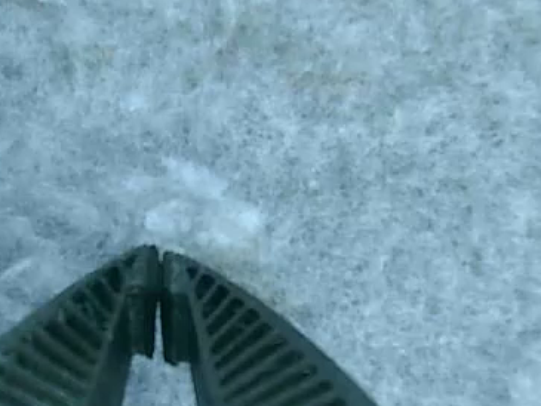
Prompt: Out of point 245,374 and point 11,288, which is closer in?
Response: Point 245,374

Prompt: Estimate the camera's range to point 415,362. Round it.
Response: 6in

Prompt: For my depth test, please say which of point 169,305 and point 489,31 is the farther object.
Response: Point 489,31

Prompt: From the camera, how far is point 43,172? Round it.
Response: 5in

Prompt: How far is point 489,31 away from point 245,374? Round it.
Response: 4in

